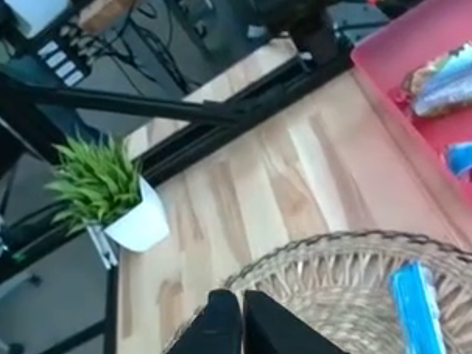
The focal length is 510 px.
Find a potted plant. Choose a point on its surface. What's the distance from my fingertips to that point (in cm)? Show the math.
Where the fingertips would meet: at (249, 316), depth ≈ 10.9 cm
Potted plant: at (112, 201), depth ≈ 59.2 cm
Forward = object depth − fingertip depth = 59.2 − 10.9 = 48.3 cm
Right of the fingertips ≈ -11.2 cm
Down from the fingertips ≈ -5.1 cm
Total distance = √(forward² + right² + down²) = √(48.3² + (-11.2)² + (-5.1)²) = 49.8 cm
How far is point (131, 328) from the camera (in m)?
0.59
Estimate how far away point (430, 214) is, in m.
0.45
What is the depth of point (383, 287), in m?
0.43
